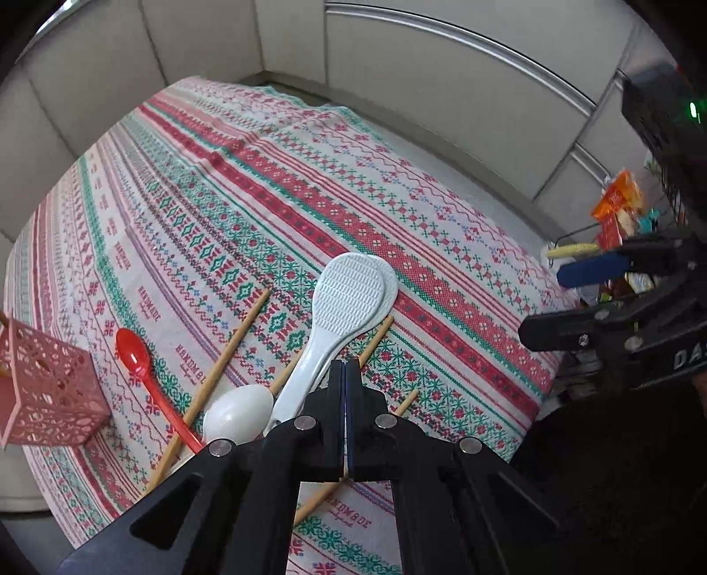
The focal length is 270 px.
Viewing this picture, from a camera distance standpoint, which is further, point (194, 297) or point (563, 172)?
point (563, 172)

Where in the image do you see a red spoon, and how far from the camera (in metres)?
(132, 354), 0.159 metres

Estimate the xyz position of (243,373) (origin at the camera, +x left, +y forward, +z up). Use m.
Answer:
(0.069, 0.170, -0.050)

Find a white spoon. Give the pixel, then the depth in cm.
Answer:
[238, 413], 14.9 cm

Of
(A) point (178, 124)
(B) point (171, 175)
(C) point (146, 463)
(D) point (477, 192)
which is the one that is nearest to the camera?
(C) point (146, 463)

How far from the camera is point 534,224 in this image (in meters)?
0.59

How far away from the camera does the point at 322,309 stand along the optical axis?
0.598ft

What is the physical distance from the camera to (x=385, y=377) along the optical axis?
17.3 centimetres

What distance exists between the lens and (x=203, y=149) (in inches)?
10.11

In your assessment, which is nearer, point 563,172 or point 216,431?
point 216,431

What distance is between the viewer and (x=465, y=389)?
17.0cm

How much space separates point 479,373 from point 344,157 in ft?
0.74

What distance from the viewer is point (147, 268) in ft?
0.64

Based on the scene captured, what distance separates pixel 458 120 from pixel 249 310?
0.68 meters

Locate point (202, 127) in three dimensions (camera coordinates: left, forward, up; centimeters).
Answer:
(19.5, 27.7, 23.3)

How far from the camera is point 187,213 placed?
0.22 metres

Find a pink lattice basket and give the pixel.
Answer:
(44, 389)

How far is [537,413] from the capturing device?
163 millimetres

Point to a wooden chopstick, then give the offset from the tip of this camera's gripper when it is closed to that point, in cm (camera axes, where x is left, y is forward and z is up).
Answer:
(377, 336), offset (-2.2, 5.0, 0.9)

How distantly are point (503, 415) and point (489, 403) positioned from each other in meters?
0.02

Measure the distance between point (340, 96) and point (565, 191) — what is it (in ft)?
2.46
